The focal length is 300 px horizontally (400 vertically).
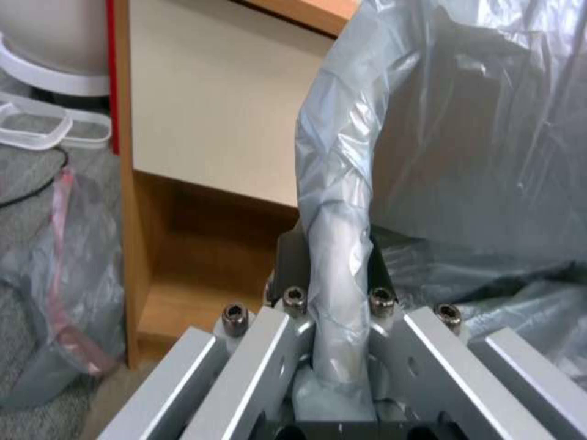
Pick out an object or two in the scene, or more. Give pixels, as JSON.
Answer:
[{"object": "bag", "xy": [339, 244]}]

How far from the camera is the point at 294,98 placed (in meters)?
0.30

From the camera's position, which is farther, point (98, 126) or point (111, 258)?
point (98, 126)

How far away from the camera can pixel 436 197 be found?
0.18 m

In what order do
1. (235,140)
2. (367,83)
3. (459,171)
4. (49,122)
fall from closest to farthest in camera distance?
1. (367,83)
2. (459,171)
3. (235,140)
4. (49,122)

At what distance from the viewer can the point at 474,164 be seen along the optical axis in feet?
0.57

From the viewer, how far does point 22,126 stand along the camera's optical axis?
0.74 m

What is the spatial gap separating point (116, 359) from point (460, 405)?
461mm

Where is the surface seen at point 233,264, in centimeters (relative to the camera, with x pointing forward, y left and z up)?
(57.0, 11.4, -6.5)

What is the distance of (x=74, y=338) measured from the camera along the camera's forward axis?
354 mm

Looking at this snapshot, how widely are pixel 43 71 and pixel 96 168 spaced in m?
0.27

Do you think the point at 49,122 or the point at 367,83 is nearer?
the point at 367,83

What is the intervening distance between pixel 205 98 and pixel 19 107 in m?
0.81

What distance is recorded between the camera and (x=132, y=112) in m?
0.29

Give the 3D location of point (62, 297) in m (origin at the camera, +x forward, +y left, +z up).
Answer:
(0.363, 0.282, -0.072)

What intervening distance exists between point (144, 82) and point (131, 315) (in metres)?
0.25

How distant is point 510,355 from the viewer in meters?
0.08

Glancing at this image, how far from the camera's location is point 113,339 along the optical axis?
396 mm
